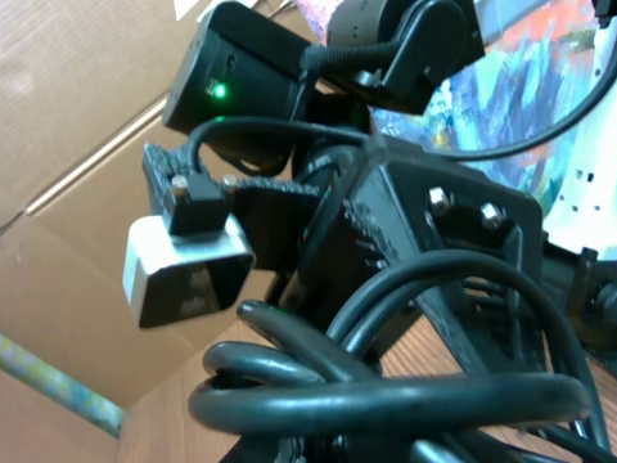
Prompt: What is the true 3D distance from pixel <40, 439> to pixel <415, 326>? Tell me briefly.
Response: Best guess: 67.0 cm.

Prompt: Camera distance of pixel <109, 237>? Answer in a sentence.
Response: Pixel <109, 237> sits about 79.7 cm away.

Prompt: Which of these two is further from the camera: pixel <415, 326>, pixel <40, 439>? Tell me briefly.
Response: Pixel <40, 439>, by depth.

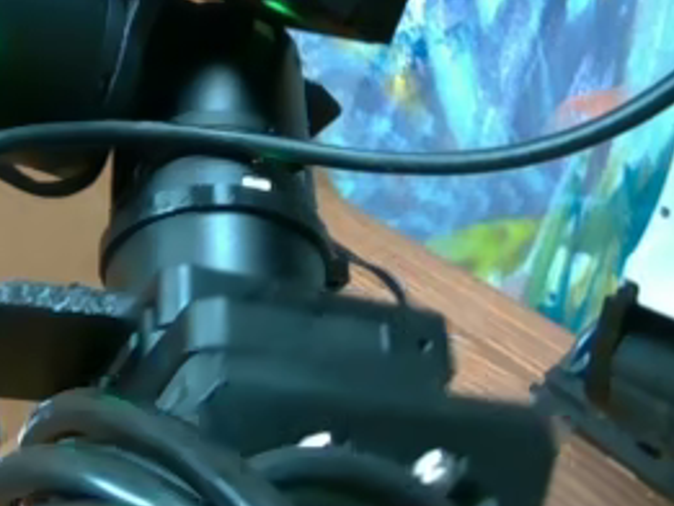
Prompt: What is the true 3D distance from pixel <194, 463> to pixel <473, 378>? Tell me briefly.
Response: Best guess: 60.1 cm.

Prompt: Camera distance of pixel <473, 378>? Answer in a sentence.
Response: Pixel <473, 378> sits about 66.5 cm away.

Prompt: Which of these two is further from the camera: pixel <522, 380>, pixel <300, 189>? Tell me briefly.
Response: Pixel <522, 380>, by depth.

